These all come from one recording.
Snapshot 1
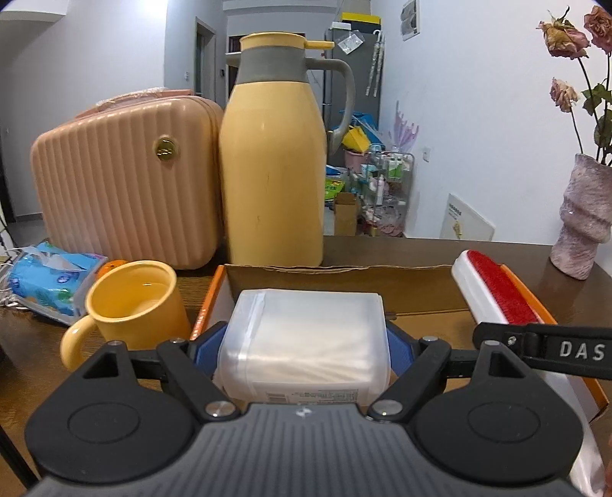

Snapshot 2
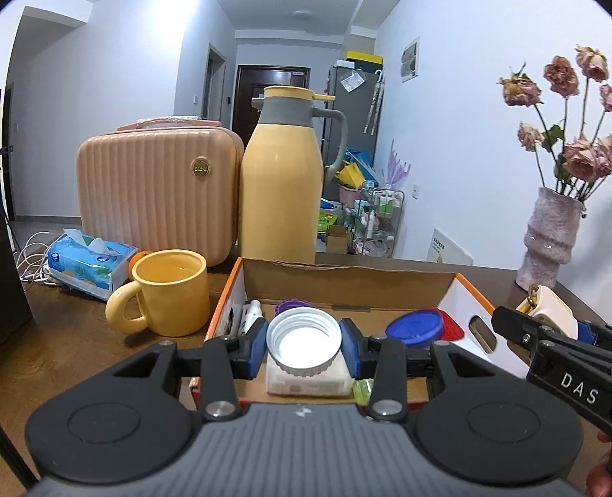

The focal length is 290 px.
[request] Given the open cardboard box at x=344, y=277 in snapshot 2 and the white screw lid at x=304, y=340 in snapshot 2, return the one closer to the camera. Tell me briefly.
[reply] The white screw lid is closer.
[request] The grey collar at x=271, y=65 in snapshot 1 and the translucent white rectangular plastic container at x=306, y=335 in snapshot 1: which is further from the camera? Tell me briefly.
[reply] The grey collar is the more distant one.
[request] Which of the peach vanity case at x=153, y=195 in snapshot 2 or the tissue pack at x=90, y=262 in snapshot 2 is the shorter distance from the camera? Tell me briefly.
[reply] Going with the tissue pack.
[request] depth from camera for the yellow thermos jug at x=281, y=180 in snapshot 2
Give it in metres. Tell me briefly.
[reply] Somewhere near 0.412 meters.
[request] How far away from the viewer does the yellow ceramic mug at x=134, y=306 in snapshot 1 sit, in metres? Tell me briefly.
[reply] I'd estimate 0.263 meters.
